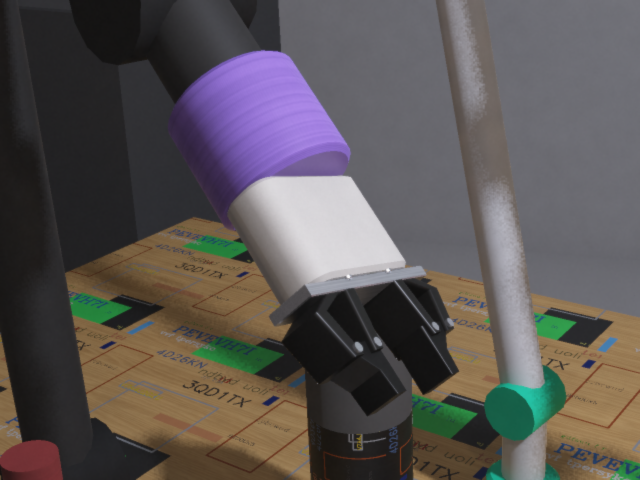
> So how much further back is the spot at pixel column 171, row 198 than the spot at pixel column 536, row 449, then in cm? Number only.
98.3
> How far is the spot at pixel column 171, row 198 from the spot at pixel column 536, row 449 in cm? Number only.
112.3
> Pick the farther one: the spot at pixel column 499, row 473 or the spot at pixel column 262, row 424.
spot at pixel column 262, row 424
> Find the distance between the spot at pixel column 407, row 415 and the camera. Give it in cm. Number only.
83.8
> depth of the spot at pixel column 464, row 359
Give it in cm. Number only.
125.5
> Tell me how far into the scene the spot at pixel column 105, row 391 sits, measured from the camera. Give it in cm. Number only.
121.9
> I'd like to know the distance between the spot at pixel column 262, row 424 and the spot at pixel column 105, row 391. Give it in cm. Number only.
21.0
